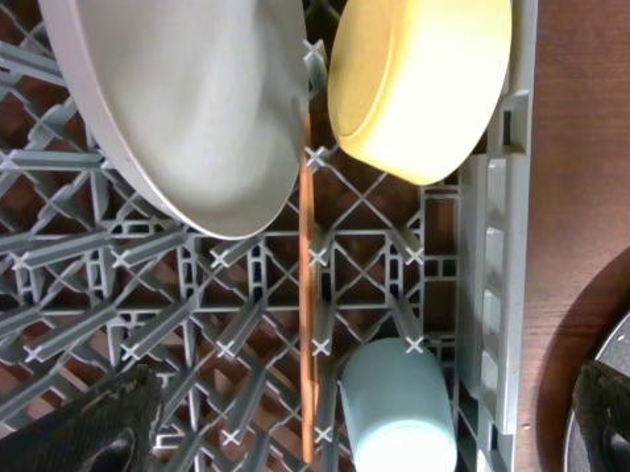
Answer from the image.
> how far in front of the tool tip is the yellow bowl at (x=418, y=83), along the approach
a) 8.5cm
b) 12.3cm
b
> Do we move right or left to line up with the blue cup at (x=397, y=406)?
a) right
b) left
a
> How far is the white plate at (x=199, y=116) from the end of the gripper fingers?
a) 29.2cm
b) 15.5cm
b
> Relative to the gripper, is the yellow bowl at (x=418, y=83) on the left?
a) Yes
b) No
b
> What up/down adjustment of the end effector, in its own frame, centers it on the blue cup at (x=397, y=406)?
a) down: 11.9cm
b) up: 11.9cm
a
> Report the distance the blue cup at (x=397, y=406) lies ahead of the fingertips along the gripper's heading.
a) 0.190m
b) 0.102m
b
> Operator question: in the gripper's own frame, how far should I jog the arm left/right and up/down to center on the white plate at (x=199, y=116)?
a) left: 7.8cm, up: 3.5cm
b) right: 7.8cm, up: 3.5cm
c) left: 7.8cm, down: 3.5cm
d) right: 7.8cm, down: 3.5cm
a
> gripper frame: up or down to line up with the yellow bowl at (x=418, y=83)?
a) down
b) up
b
